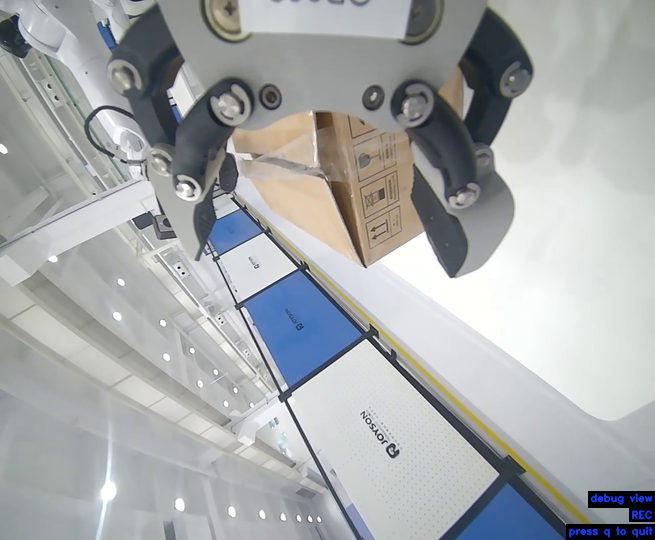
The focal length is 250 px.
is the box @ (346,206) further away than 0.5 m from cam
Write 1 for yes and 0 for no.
0

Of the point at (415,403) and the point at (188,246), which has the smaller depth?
point at (188,246)

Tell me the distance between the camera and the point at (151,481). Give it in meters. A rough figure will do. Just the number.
4.4

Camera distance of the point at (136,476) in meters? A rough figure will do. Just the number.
4.2

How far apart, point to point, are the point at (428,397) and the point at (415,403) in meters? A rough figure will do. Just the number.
0.1

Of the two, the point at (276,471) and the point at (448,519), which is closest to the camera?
point at (448,519)

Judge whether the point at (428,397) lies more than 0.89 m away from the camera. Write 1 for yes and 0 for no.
1

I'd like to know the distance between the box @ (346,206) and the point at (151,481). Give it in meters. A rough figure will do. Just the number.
6.7

